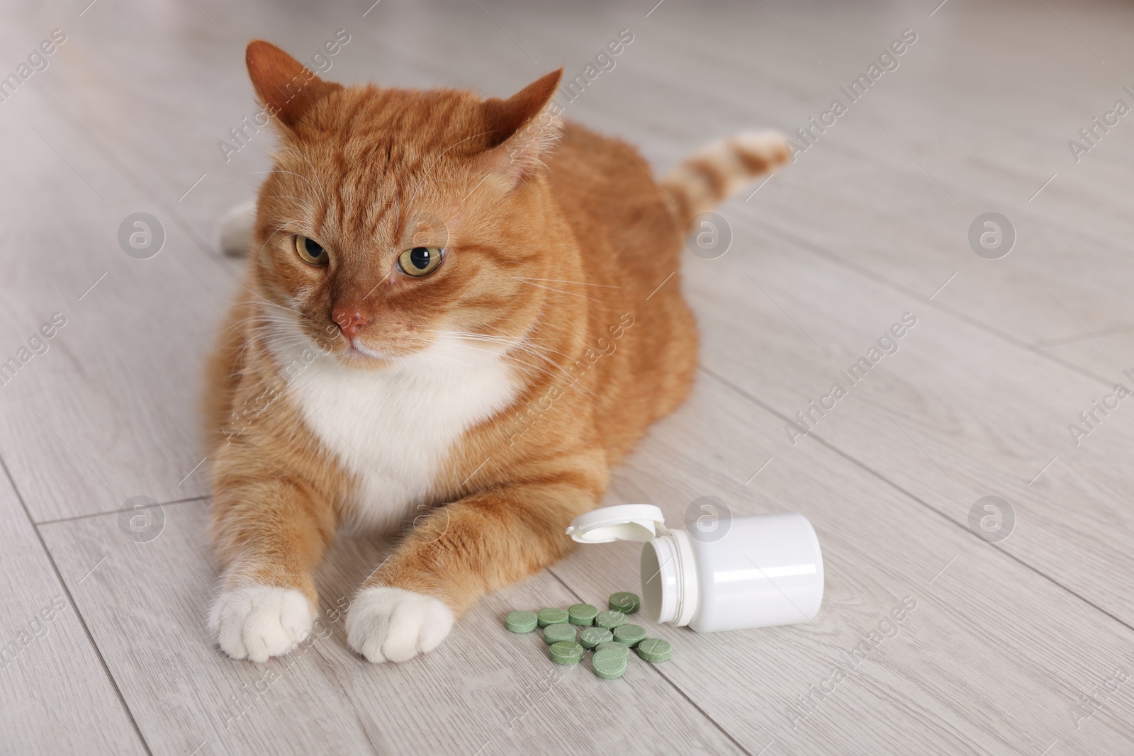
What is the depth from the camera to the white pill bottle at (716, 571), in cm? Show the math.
Edges: (566, 533), (820, 549)
True size parallel to the image plane ≈ 10.2 cm
Size in the image = √((820 − 566)² + (549 − 533)²) = 255 px
Focal length ≈ 1860 px
Depth = focal length × true size / size in the image = 1860 × 10.2 / 255 = 74.4 cm
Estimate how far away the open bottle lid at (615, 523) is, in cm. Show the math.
Edges: (566, 528), (663, 526)
True size parallel to the image plane ≈ 3.9 cm
Size in the image = √((663 − 566)² + (528 − 526)²) = 97 px
Depth = focal length × true size / size in the image = 1860 × 3.9 / 97 = 74.8 cm
